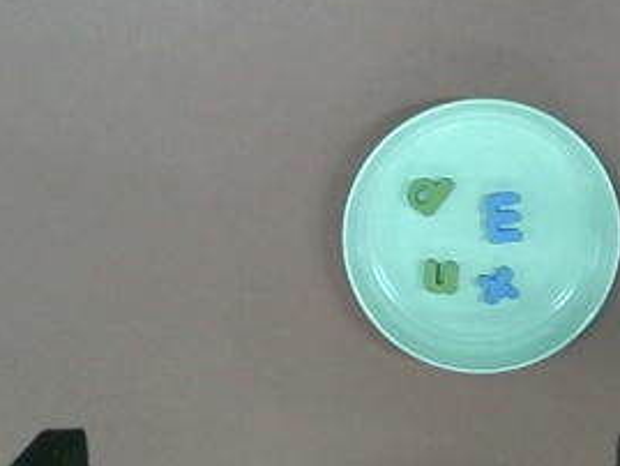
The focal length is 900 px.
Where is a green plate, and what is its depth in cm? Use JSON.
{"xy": [480, 238], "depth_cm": 66.4}
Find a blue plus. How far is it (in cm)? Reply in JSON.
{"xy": [496, 284], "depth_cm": 66.1}
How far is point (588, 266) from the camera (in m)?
0.659
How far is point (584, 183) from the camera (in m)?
0.652
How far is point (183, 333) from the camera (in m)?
0.674
